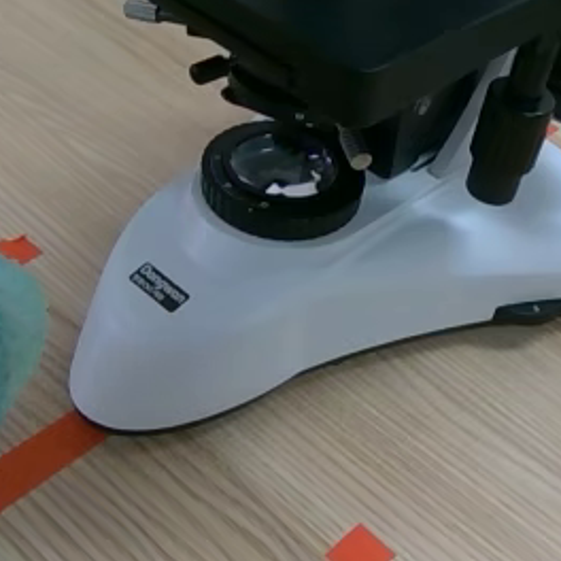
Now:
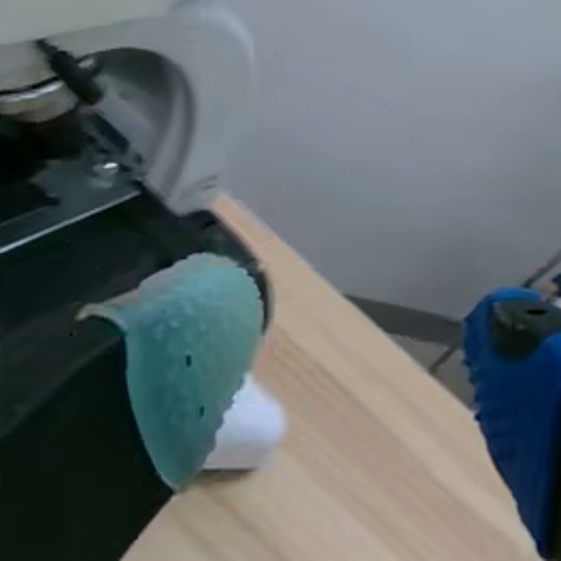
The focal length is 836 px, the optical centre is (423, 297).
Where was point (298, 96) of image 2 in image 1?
hidden
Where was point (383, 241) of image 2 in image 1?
out of view
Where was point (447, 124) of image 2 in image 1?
out of view
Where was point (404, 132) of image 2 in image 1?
out of view
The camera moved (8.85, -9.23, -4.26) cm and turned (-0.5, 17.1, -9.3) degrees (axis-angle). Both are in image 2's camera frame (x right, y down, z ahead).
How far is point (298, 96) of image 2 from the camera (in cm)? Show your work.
Match in image 1: hidden, so can't triangulate
Depth ≈ 140.2 cm
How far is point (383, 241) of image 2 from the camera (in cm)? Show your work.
Match in image 1: out of view, so can't triangulate
Depth ≈ 169.1 cm
